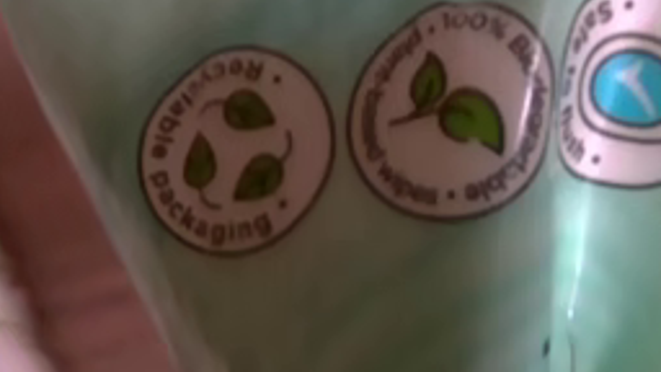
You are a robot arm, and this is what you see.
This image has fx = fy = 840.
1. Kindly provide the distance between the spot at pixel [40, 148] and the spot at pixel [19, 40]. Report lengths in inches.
0.9 in
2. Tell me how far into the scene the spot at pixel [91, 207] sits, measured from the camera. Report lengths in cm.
20.0 cm
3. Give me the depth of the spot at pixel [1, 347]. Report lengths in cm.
17.4 cm
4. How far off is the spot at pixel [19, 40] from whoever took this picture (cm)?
19.4 cm
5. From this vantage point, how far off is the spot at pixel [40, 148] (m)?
0.196 m
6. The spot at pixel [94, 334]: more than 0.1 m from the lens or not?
Yes
